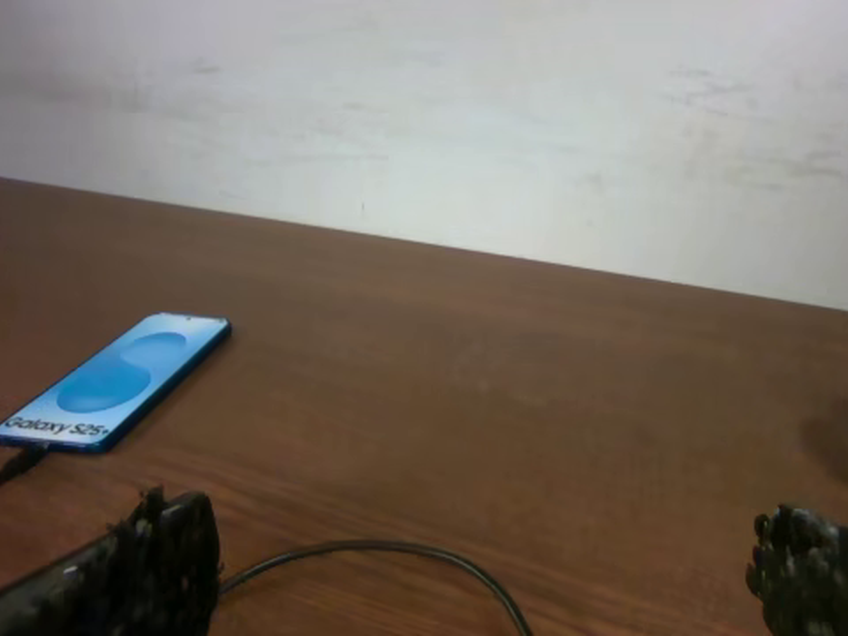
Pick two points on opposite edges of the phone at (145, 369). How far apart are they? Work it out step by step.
Physical span: about 15.4 cm
Edge pixels: (45, 443), (216, 318)
Span in the image = sqrt((216 - 45)^2 + (443 - 318)^2) = 212 px
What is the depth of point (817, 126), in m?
0.512
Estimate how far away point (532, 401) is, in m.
0.415
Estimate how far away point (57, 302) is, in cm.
50.8
